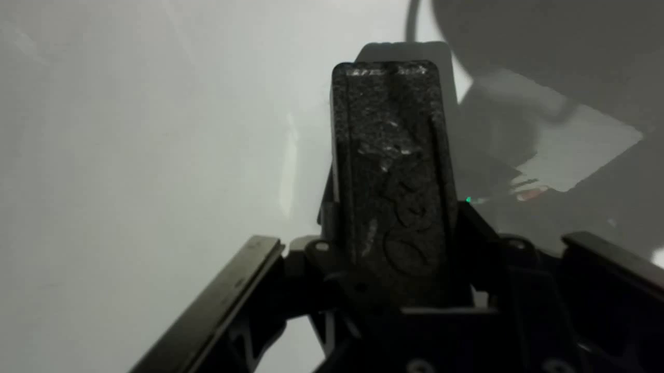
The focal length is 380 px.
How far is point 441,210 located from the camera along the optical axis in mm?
150

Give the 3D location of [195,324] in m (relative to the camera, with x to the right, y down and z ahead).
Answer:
(-0.032, 0.032, 0.088)

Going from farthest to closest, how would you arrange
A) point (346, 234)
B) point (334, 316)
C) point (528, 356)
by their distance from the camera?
point (346, 234)
point (334, 316)
point (528, 356)

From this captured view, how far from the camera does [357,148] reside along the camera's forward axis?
15.6 cm

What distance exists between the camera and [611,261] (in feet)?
0.37

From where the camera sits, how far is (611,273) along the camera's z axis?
10.8 centimetres

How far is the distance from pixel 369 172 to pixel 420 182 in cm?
2.1

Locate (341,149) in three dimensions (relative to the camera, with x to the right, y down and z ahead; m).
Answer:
(0.004, -0.015, 0.155)

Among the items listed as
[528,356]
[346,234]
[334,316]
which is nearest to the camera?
[528,356]

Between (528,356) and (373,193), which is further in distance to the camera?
(373,193)

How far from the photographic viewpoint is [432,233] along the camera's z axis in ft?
0.48

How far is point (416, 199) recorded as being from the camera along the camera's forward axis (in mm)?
151

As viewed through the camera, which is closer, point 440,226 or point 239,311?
point 239,311

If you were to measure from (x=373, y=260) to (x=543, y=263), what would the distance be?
0.06m

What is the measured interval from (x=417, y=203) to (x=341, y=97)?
55mm

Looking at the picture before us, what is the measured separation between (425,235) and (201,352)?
93mm

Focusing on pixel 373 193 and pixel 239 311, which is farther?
pixel 373 193

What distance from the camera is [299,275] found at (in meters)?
0.12

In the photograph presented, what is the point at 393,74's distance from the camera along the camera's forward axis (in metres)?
0.17

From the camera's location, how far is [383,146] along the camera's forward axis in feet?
0.51

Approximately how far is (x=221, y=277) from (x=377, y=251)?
6.2cm

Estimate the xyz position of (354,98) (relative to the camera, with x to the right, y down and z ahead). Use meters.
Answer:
(0.010, -0.038, 0.162)

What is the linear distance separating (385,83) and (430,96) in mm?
20
